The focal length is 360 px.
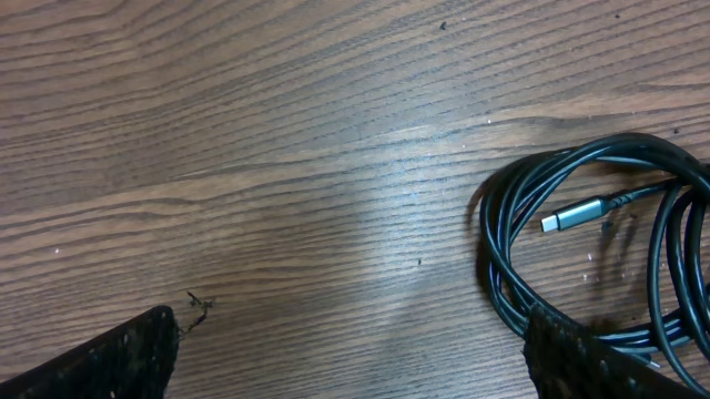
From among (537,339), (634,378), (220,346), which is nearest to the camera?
(634,378)

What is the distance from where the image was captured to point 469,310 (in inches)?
7.24

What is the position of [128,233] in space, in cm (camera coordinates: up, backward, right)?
(-1.7, -18.4, -11.7)

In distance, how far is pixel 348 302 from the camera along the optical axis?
183mm

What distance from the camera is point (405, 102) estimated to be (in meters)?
0.19

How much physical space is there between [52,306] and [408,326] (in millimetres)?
181

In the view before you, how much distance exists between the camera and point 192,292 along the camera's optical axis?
0.599 feet

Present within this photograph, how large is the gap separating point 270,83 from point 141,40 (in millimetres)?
74

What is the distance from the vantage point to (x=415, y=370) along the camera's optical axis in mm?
181

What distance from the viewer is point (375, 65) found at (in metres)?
0.19

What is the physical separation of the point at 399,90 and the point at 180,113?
0.384 ft

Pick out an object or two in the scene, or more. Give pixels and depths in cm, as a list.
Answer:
- silver-tipped plug [571, 216]: 17.1 cm
- coil [600, 244]: 18.8 cm

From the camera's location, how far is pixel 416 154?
7.47 inches

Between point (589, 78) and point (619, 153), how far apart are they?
0.169 ft

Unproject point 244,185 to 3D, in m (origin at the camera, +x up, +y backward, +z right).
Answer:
(0.007, -0.187, -0.058)

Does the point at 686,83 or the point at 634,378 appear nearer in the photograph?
the point at 634,378

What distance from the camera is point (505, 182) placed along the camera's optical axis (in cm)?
17.8

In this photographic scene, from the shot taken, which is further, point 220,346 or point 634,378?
point 220,346
